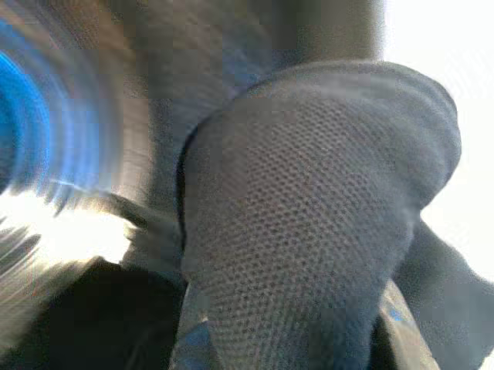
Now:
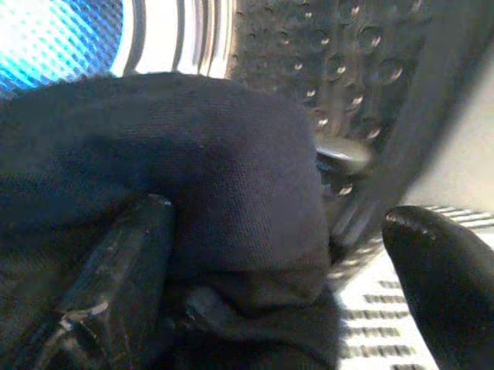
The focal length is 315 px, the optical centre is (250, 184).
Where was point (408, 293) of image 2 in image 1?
on the gripper
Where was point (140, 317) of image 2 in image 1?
on the gripper
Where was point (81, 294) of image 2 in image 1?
on the gripper
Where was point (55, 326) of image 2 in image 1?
on the gripper
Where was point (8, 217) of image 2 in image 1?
out of view
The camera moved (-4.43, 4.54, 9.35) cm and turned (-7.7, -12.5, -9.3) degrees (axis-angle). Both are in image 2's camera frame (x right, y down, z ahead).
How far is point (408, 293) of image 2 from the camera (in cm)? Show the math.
Match in image 1: it moves with the camera, so can't triangulate
Estimated depth ≈ 8.9 cm
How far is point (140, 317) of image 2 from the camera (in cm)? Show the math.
Match in image 1: it moves with the camera, so can't triangulate
Estimated depth ≈ 6.9 cm
